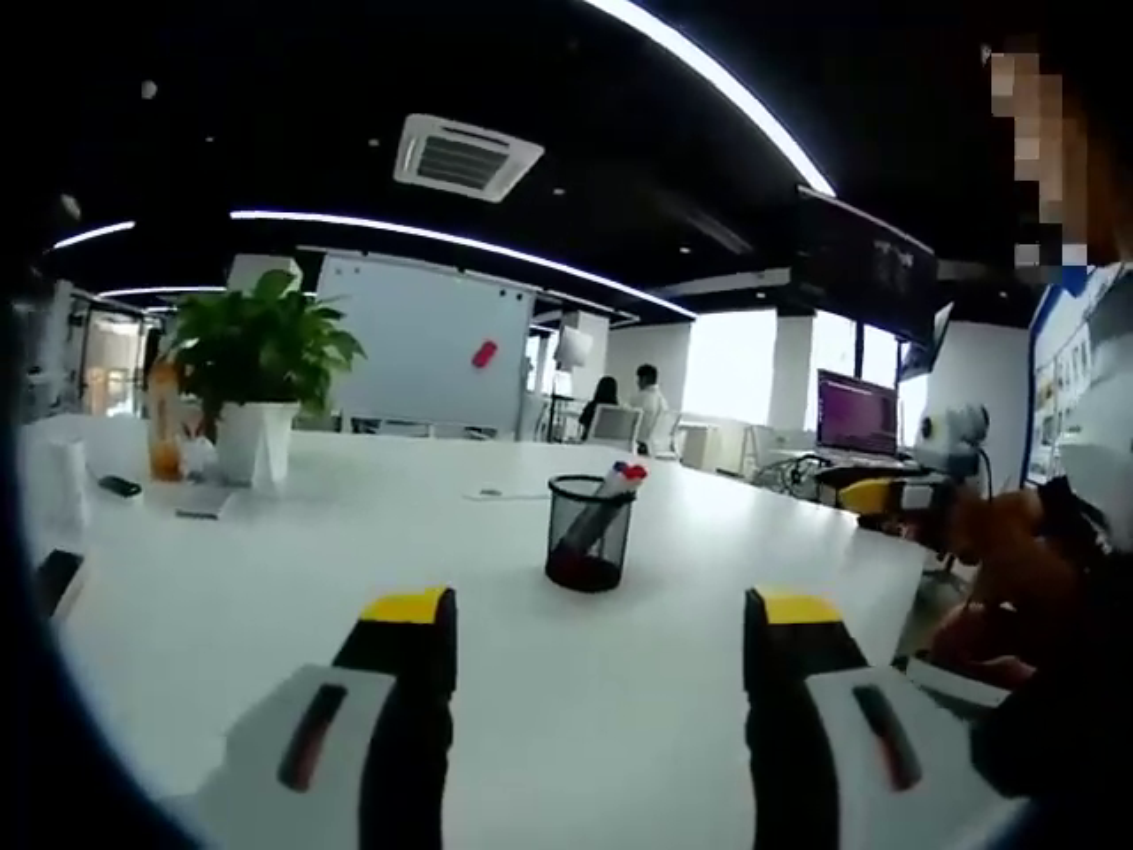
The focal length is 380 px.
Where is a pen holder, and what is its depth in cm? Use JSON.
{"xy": [588, 530], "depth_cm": 33.9}
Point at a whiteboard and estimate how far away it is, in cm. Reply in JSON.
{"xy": [422, 319], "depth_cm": 127.2}
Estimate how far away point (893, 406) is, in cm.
89.8
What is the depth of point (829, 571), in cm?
40.5
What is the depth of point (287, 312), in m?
0.39
